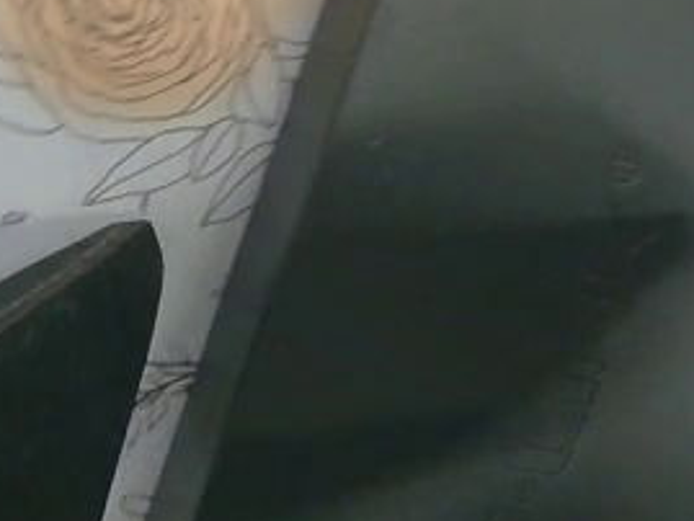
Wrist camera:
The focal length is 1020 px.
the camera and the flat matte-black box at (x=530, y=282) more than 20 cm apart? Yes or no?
No.
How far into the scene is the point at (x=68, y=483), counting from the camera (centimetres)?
Roughly 13 cm.
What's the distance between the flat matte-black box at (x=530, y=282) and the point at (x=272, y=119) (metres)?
Roughly 0.05 m.
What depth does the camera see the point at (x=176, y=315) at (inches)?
Roughly 6 in.
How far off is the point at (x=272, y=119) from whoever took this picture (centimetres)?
Roughly 16 cm.
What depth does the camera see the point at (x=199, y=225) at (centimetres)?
Roughly 16 cm.
